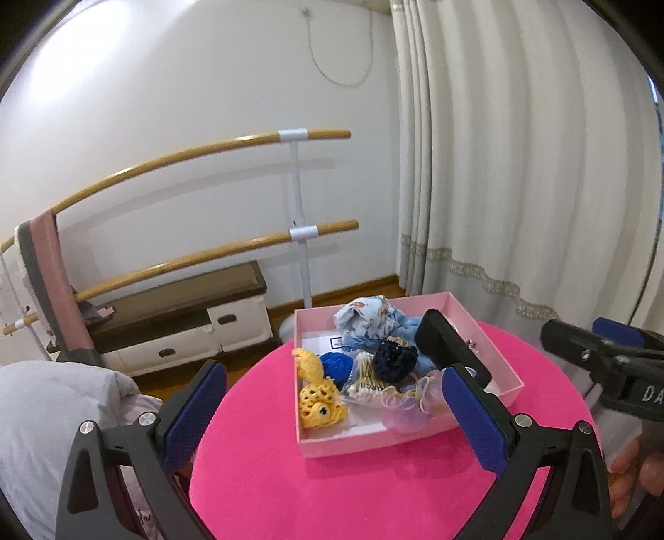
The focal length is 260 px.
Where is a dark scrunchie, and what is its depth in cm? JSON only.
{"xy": [394, 360], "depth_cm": 29.5}
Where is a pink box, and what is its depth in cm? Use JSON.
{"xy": [504, 362], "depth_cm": 28.3}
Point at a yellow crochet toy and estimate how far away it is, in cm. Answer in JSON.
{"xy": [320, 401], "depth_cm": 26.7}
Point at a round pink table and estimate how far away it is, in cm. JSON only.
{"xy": [257, 478], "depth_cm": 22.4}
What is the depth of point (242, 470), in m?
0.233
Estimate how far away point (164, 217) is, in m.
1.240
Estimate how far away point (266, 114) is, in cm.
125.3
